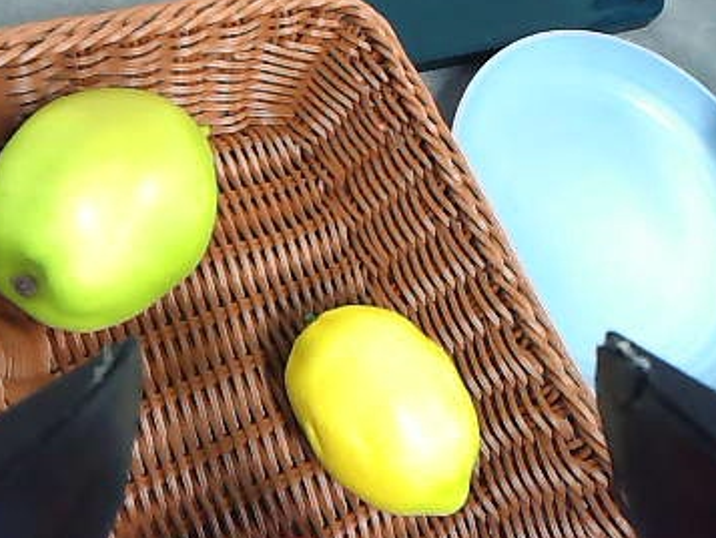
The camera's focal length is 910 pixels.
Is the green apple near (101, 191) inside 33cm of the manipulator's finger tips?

Yep

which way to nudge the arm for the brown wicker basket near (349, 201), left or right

I'd say left.

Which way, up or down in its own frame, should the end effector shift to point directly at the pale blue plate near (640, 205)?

You'd move down.

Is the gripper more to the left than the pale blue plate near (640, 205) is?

Yep

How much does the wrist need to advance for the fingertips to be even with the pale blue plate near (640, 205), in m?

0.334m or so.

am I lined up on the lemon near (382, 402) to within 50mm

Nope

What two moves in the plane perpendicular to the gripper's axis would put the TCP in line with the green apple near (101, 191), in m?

Shift 0.083m left and 0.029m down.

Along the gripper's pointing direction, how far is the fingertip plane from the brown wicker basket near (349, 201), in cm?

Looks like 25.6cm.

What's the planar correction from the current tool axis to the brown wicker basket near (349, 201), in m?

It's 0.011m left and 0.073m down.

